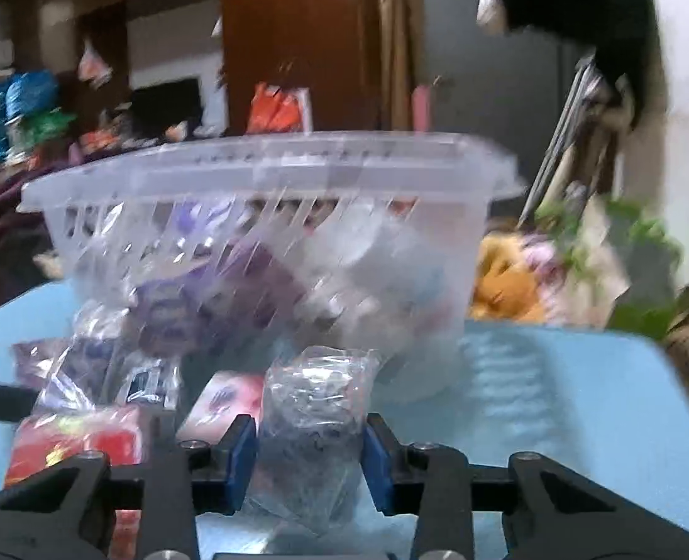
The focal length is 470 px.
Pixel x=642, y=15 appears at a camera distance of 90 cm.
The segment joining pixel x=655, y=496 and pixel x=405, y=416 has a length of 14 cm.
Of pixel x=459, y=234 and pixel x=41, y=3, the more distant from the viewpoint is pixel x=41, y=3.
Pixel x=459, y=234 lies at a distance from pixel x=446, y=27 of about 257 cm.
